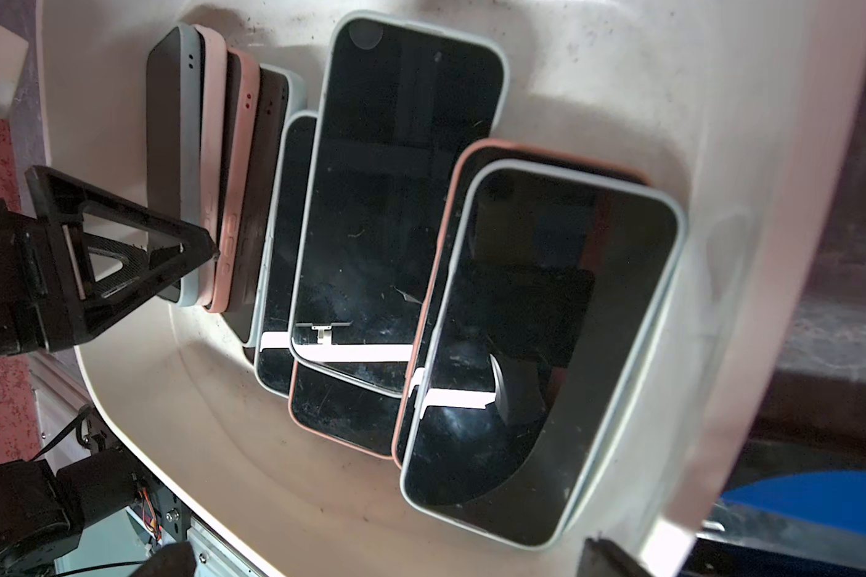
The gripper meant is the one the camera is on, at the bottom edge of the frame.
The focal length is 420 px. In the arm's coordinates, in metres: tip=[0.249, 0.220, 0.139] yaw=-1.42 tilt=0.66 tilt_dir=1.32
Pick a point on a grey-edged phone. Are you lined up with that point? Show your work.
Grey-edged phone: at (540, 346)
Spot straight below the gripper: (522, 415)
Error right in the image ~ 0.005 m
Error up in the image ~ 0.029 m
Image right, in the arm's axes = (cos(yaw), sin(yaw)) = (cos(-1.42), sin(-1.42)) = (0.150, -0.989)
Image up, in the arm's axes = (-sin(yaw), cos(yaw)) = (0.989, 0.150)
Move = error right * image right + error up * image up = 0.005 * (0.150, -0.989) + 0.029 * (0.989, 0.150) = (0.029, -0.001) m
Target = tip + move = (0.249, 0.220) + (0.029, -0.001) = (0.278, 0.219) m
Length of the move = sqrt(0.029**2 + (-0.001)**2) = 0.029 m
Lined up (within 0.02 m)? 0.029 >= 0.02, so no
